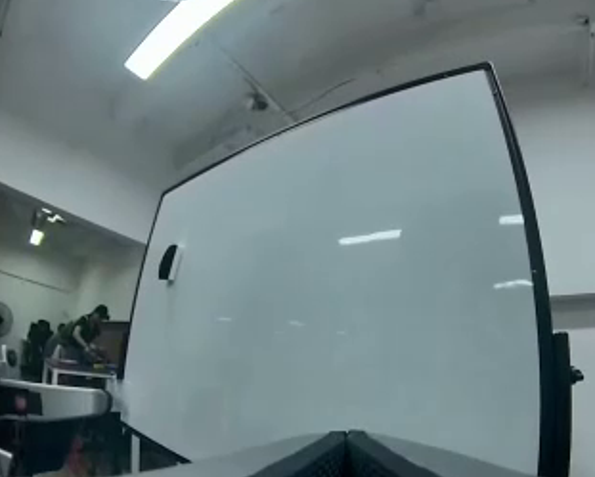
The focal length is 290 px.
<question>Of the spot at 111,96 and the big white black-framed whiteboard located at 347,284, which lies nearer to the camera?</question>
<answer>That's the big white black-framed whiteboard located at 347,284.</answer>
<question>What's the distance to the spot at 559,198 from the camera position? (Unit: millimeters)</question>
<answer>The depth is 1307 mm.</answer>
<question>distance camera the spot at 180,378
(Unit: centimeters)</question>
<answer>That's 77.5 cm.</answer>
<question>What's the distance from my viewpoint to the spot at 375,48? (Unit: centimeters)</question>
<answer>It's 207.2 cm away.</answer>
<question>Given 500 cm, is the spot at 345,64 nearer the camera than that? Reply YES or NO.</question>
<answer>YES</answer>
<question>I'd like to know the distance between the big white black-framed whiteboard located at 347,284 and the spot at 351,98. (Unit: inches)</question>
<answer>Around 91.1 in, point to point.</answer>
